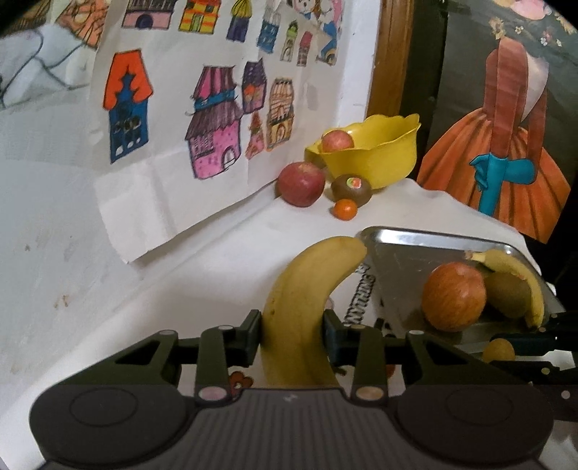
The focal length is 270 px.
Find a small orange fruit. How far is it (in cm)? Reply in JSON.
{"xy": [344, 209], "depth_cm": 37.0}
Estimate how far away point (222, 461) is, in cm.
3.5
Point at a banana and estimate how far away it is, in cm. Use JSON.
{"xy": [293, 356], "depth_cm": 12.2}
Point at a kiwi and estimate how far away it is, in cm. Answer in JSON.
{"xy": [508, 293], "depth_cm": 21.7}
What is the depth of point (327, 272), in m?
0.165
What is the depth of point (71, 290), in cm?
14.6
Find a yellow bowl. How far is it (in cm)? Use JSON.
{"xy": [384, 154], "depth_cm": 38.3}
